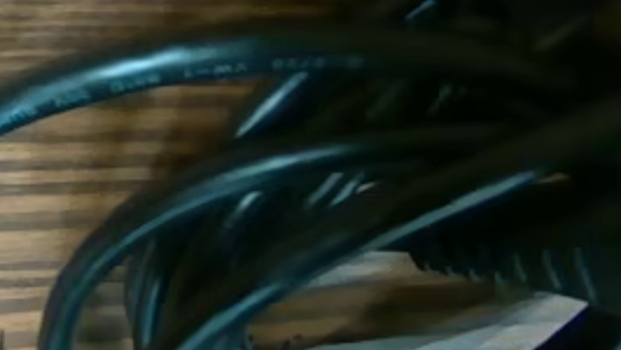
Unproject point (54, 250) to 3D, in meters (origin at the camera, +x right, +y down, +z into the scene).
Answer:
(-0.040, 0.012, 0.115)

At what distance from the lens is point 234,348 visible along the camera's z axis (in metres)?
0.108

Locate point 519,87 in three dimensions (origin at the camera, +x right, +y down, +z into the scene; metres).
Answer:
(0.020, -0.009, 0.082)

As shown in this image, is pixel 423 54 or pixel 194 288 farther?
pixel 194 288

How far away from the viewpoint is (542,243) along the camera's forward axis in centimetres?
7.8

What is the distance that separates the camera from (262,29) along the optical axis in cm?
7.5

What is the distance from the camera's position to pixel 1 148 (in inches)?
3.90

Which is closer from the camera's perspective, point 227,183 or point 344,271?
point 227,183

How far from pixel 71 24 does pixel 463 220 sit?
0.168 ft

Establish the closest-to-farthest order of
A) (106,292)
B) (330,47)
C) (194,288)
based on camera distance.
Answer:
1. (330,47)
2. (194,288)
3. (106,292)

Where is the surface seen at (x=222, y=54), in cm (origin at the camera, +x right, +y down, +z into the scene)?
(-0.9, -1.2, 7.5)

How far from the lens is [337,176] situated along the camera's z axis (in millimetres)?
89

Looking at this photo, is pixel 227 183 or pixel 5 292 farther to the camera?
pixel 5 292

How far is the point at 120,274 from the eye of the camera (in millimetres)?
122

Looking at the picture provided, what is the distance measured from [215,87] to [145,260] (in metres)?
0.026

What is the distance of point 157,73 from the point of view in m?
0.075

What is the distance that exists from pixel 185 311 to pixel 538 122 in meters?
0.042

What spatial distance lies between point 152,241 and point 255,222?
0.051 ft

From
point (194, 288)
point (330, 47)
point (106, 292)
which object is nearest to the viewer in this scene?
point (330, 47)

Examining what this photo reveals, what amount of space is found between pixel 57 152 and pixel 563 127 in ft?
0.210

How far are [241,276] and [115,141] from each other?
0.033m

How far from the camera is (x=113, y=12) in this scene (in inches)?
3.62

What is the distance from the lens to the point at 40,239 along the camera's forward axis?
112mm
